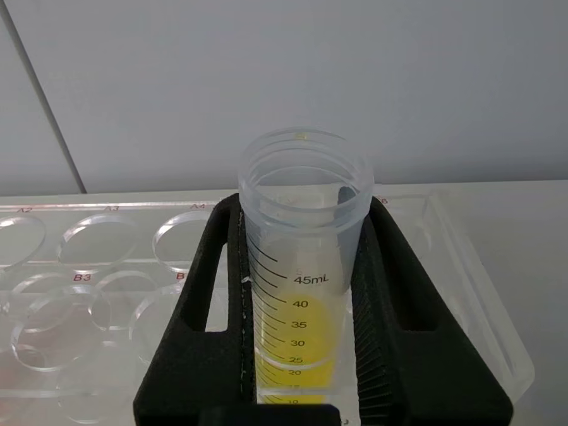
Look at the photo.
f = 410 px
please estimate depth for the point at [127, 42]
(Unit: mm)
Close to 230 millimetres.
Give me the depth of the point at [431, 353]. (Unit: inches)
Its depth is about 3.0 inches.
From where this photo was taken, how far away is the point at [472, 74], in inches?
10.1 inches from the camera.
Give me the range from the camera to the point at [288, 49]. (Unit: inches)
Around 9.4 inches.
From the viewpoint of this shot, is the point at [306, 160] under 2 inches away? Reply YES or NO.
NO
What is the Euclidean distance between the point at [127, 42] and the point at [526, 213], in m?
About 0.264 metres, straight-line.
